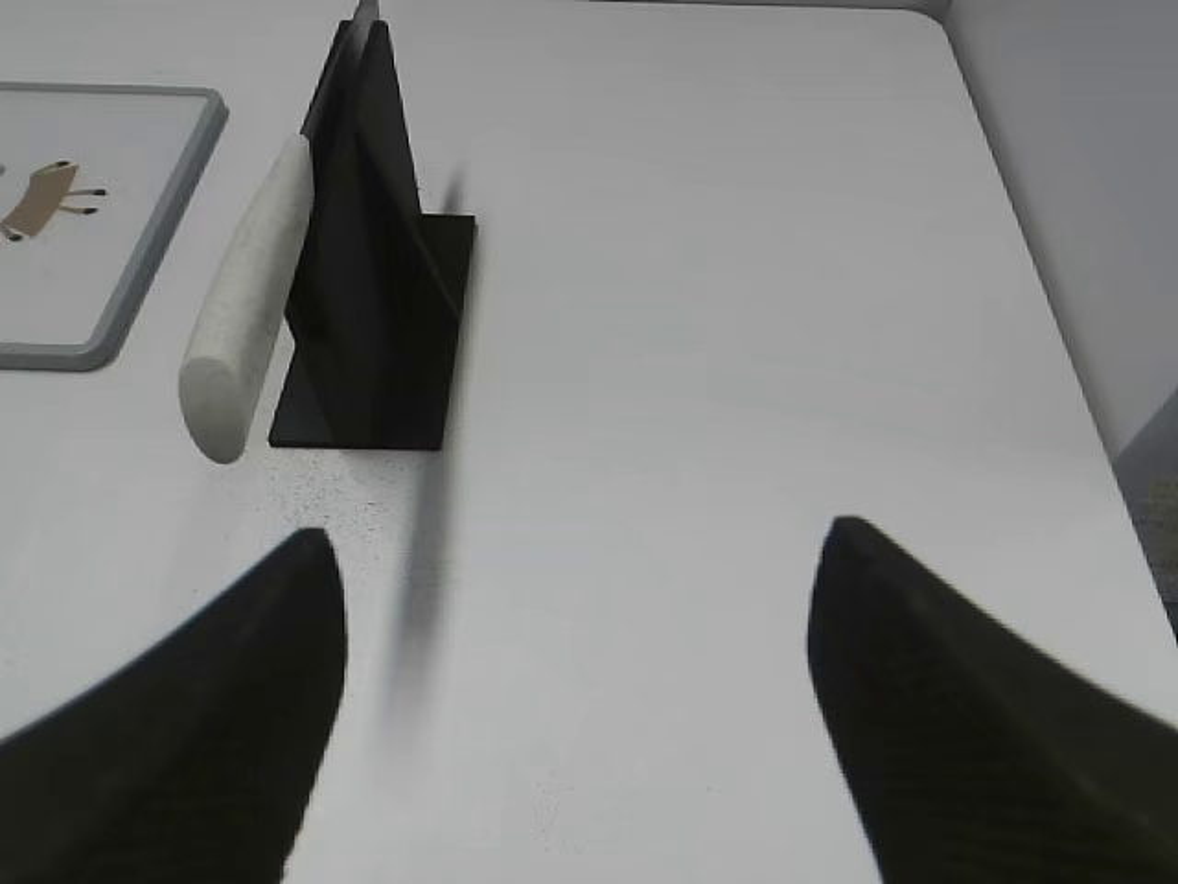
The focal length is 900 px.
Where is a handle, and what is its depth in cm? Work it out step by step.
Pixel: (230, 348)
Edges: (213, 284), (283, 305)
Apparent span = √((283 - 213)² + (305 - 284)²) = 73 px
True span ≈ 2.2 cm
Distance = focal length · true span / apparent span = 900 · 2.2 / 73 = 27.1 cm
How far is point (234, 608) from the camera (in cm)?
9.5
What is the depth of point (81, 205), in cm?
50.0
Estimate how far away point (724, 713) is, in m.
0.35
